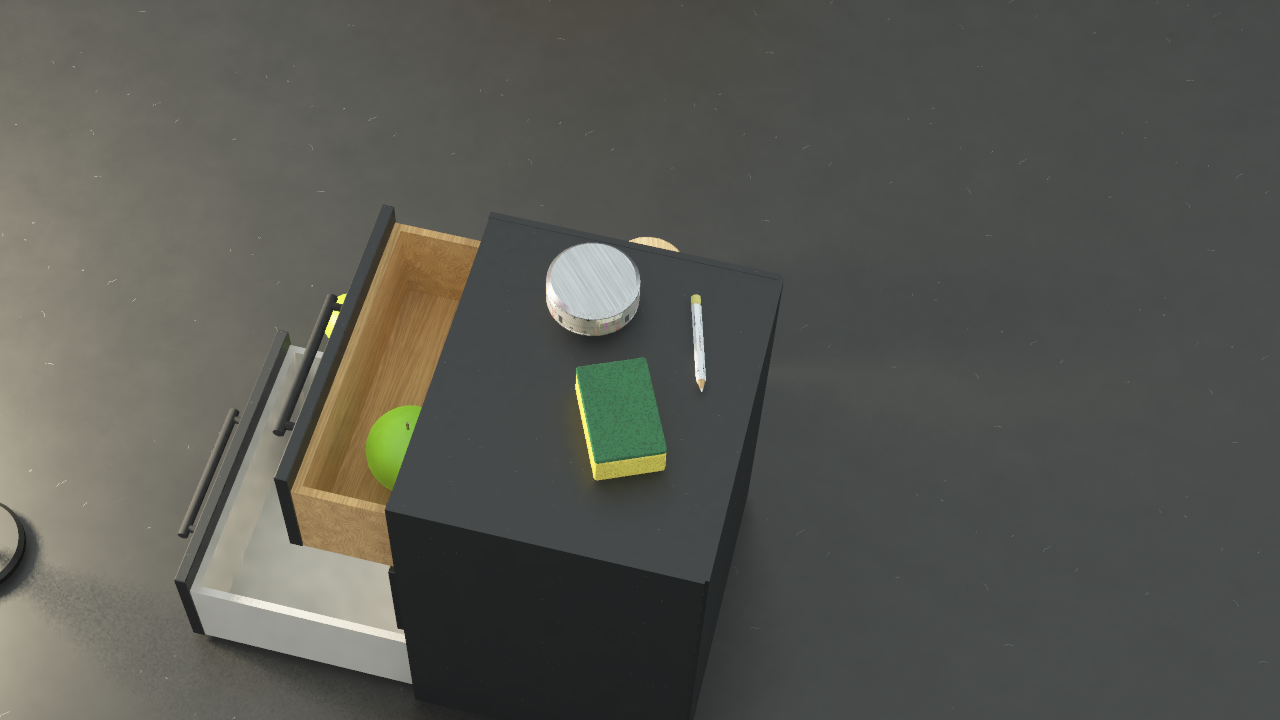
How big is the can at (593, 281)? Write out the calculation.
Actual span ≈ 8.9 cm
Opposite edges: (593, 242), (593, 335)
Apparent span = 335 − 242 = 93 px
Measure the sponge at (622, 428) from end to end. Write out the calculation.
Actual span ≈ 10.2 cm
Opposite edges: (609, 362), (632, 474)
Apparent span = √((632 − 609)² + (474 − 362)²) = 114 px
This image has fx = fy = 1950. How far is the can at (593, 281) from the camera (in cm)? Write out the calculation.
Distance from the camera = focal length × actual span ÷ apparent span = 1950 × 8.9 ÷ 93 = 186.6 cm
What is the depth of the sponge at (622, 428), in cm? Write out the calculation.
Distance from the camera = focal length × actual span ÷ apparent span = 1950 × 10.2 ÷ 114 = 174.5 cm
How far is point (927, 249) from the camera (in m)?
2.33
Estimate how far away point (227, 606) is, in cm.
194.7
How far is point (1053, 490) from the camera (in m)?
2.16
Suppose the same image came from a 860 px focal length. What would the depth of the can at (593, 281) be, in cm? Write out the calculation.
Distance from the camera = focal length × actual span ÷ apparent span = 860 × 8.9 ÷ 93 = 82.3 cm
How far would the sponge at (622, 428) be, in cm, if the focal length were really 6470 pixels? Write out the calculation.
Distance from the camera = focal length × actual span ÷ apparent span = 6470 × 10.2 ÷ 114 = 578.9 cm
